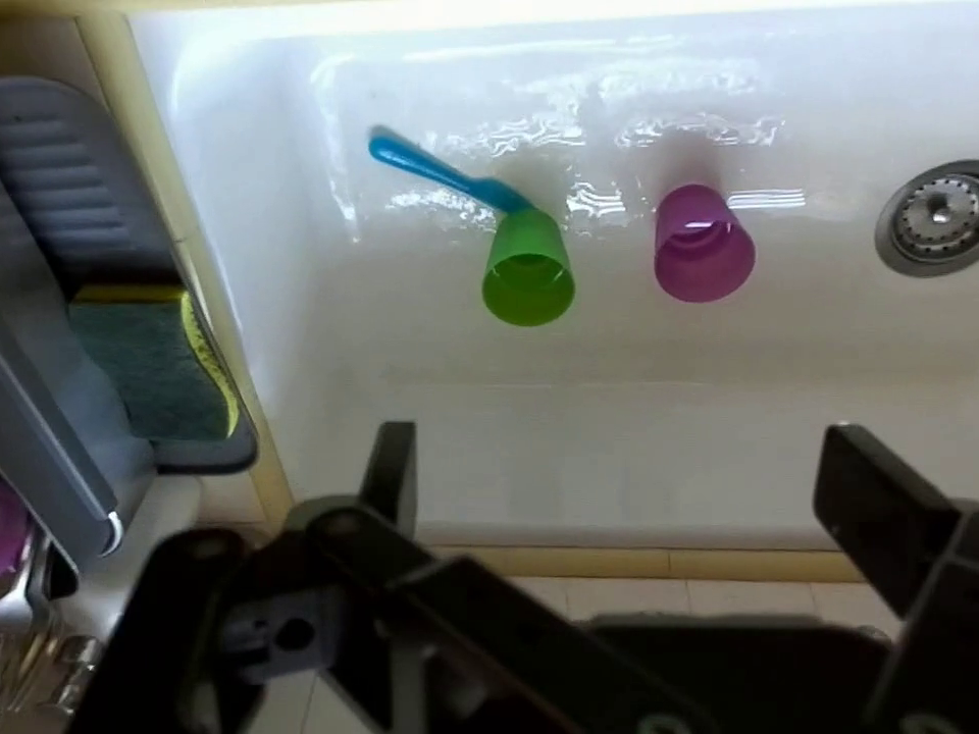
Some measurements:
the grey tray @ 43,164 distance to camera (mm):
424
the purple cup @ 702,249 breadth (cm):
7.3
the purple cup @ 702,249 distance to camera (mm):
585
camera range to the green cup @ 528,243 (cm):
61.6
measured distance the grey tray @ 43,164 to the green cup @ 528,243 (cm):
34.7
